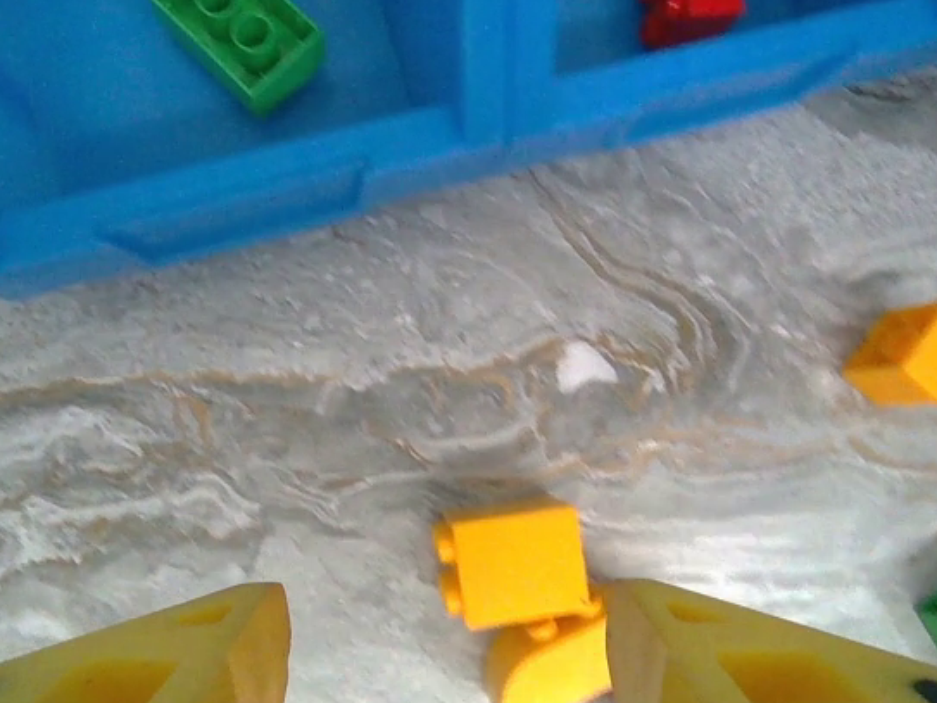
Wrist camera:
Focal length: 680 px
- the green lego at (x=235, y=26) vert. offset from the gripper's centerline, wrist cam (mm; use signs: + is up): +76
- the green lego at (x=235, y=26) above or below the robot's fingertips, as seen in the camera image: above
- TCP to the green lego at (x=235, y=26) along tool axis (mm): 169
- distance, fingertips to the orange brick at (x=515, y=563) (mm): 115
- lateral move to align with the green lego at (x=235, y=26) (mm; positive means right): -67
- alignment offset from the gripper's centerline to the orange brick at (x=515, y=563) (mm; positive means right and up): (+21, -70)
